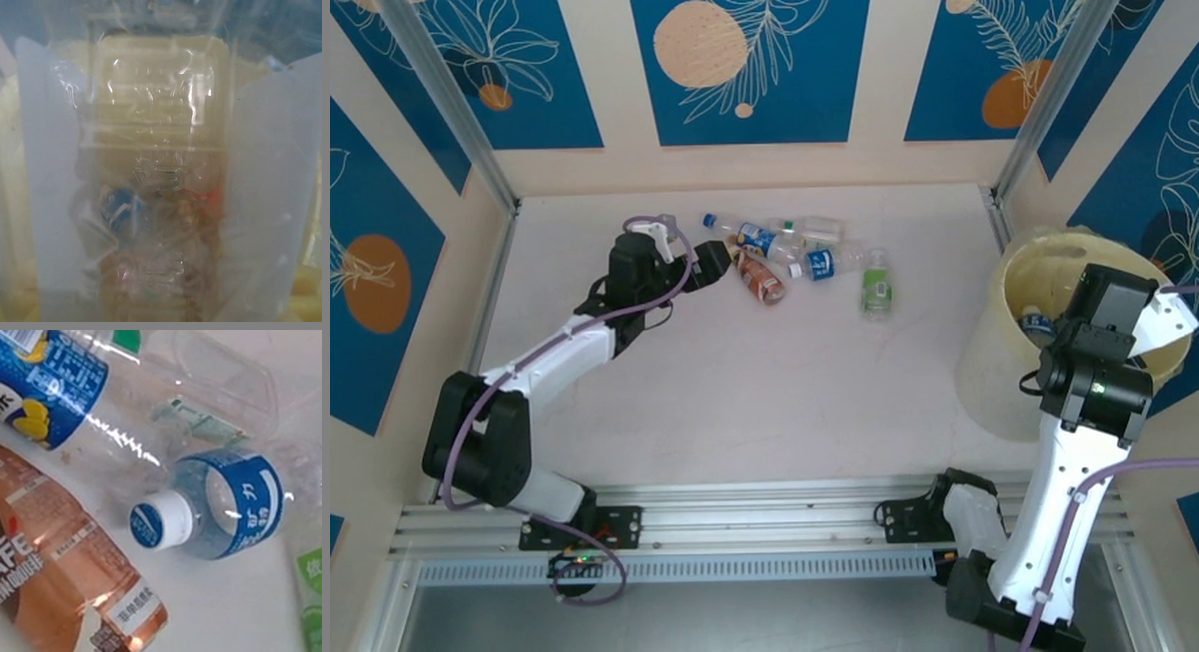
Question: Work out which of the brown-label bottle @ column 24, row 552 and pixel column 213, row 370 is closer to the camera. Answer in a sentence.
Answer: Of the brown-label bottle @ column 24, row 552 and pixel column 213, row 370, the lower depth value goes to the brown-label bottle @ column 24, row 552.

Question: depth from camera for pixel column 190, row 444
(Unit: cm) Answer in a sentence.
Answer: Relative to the camera, pixel column 190, row 444 sits at a depth of 36.8 cm.

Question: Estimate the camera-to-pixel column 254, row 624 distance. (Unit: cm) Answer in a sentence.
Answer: In this image, the depth of pixel column 254, row 624 is roughly 40.9 cm.

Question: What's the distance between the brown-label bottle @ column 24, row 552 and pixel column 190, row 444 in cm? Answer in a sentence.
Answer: Going straight from the brown-label bottle @ column 24, row 552 to pixel column 190, row 444 covers 13.9 cm.

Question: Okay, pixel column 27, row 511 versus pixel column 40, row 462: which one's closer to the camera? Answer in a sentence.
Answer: For pixel column 27, row 511 versus pixel column 40, row 462, closer to the camera is pixel column 27, row 511.

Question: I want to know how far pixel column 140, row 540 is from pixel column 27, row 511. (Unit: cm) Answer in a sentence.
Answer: Measured in 3D, the distance from pixel column 140, row 540 to pixel column 27, row 511 is 9.1 cm.

